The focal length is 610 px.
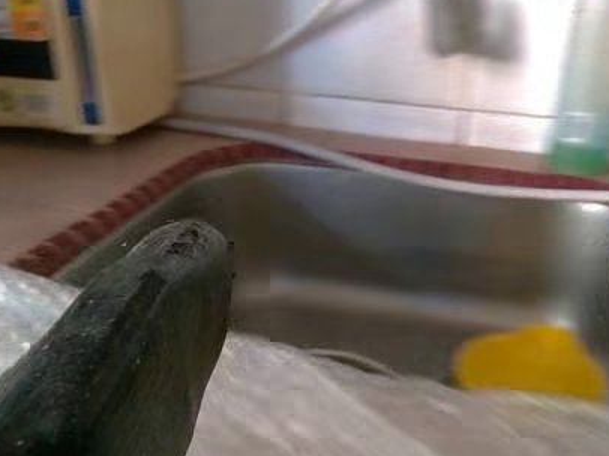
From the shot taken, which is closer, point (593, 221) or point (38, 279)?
point (38, 279)

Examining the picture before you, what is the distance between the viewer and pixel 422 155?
0.583 meters

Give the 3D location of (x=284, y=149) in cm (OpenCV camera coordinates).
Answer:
(-1.9, -7.8, 59.1)

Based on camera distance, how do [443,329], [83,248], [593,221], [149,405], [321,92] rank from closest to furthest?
[149,405]
[83,248]
[593,221]
[443,329]
[321,92]

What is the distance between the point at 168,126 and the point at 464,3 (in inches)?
12.70

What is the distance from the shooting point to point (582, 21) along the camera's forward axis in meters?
0.490

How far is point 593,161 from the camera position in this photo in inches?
20.53

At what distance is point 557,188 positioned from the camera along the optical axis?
1.712 ft

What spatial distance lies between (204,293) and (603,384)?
1.439 ft

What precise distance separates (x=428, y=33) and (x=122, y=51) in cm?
28.9

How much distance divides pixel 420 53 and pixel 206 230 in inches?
21.40

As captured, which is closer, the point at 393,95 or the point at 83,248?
the point at 83,248

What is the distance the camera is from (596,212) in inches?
19.33

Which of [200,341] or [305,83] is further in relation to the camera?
[305,83]

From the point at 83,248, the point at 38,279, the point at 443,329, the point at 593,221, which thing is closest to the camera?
the point at 38,279

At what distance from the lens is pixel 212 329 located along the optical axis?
0.311 ft

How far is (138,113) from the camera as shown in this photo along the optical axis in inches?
22.36

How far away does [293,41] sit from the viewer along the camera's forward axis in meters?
0.624

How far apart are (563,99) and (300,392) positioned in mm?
422

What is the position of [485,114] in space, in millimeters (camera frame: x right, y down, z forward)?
(186, -117, 596)

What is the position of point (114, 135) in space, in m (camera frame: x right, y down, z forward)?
(-0.178, -0.087, 0.579)

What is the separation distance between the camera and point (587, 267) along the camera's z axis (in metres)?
0.507

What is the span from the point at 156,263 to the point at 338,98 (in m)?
0.574
